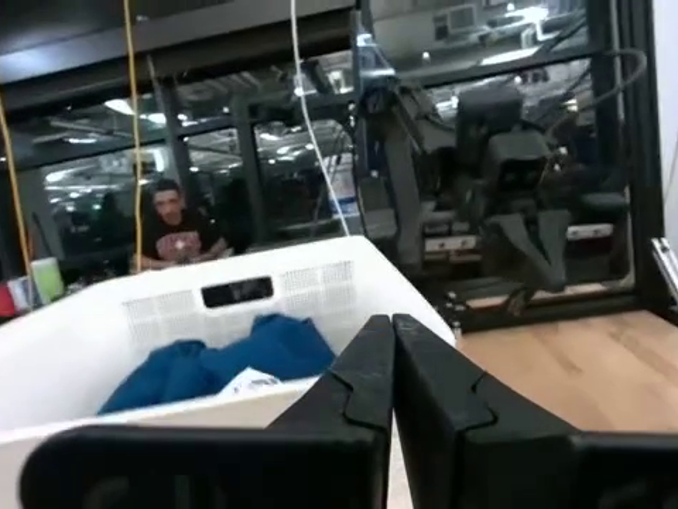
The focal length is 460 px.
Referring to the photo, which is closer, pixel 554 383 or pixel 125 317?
pixel 125 317

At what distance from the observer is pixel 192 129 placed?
10.858 feet

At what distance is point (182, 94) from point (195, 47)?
33.3cm

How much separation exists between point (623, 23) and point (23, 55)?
3760 mm

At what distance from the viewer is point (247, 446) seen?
3.5 centimetres

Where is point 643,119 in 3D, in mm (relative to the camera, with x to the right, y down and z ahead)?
(451, -200, 678)

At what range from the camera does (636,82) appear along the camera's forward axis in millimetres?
676

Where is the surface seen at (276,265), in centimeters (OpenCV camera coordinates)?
(-6.5, 1.1, 47.4)

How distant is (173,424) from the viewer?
0.147 metres

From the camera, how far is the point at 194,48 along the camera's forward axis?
317.8cm

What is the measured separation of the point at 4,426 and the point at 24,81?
3.826 m

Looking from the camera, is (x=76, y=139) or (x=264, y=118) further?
(x=76, y=139)

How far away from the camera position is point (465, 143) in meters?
0.456

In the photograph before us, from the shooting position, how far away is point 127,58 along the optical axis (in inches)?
124.72

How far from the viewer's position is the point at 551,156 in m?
0.393

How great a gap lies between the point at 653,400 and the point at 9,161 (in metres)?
3.991

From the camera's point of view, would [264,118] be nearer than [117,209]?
Yes

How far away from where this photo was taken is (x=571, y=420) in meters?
0.474

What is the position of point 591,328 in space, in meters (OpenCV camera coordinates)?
(0.385, 0.114, 0.697)

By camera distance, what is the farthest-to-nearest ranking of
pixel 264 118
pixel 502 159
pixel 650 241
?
pixel 264 118 → pixel 650 241 → pixel 502 159

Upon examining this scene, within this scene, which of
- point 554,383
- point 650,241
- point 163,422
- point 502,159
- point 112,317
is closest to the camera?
point 163,422

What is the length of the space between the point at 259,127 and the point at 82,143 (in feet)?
9.061

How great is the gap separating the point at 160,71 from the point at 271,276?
325.6cm
